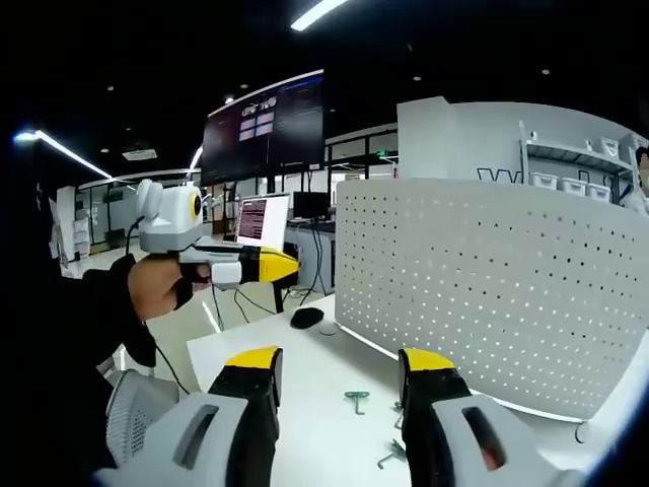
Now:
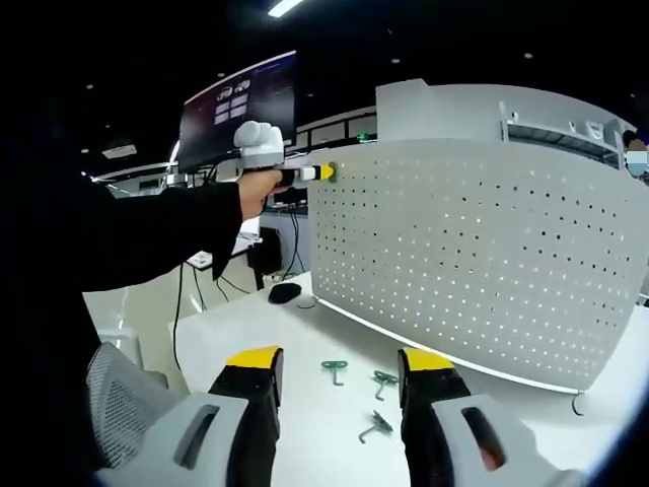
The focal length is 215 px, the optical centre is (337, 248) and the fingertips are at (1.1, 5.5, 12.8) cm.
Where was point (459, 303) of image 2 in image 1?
[471, 324]
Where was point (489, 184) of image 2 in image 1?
[504, 209]
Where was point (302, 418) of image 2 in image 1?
[320, 439]
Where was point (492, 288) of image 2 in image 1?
[503, 310]
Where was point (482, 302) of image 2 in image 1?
[493, 324]
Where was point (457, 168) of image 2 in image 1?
[475, 195]
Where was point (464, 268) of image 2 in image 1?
[478, 290]
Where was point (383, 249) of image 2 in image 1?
[401, 269]
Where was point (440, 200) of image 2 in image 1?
[457, 224]
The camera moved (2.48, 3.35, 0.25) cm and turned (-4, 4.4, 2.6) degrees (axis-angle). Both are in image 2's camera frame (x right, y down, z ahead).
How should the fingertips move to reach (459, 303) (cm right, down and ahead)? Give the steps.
In image 1: (471, 324)
Lens distortion: too large to triangulate
Depth by eye ~ 29.6 cm
Right of the camera ~ 19.6 cm
Down from the camera ~ 8.8 cm
From the fingertips = (right, down, depth) - fingertips = (19.6, 8.8, 29.6) - (1.1, 5.5, 12.8) = (18.5, 3.3, 16.8) cm
Is that point where the fingertips would close? no
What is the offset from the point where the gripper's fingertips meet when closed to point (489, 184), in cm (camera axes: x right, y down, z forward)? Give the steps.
In image 1: (504, 209)
Lens distortion: too large to triangulate
Depth by eye ~ 23.0 cm
Right of the camera ~ 20.7 cm
Down from the camera ~ -8.9 cm
From the fingertips = (right, down, depth) - fingertips = (20.7, -8.9, 23.0) - (1.1, 5.5, 12.8) = (19.6, -14.4, 10.2) cm
Is that point where the fingertips would close? no
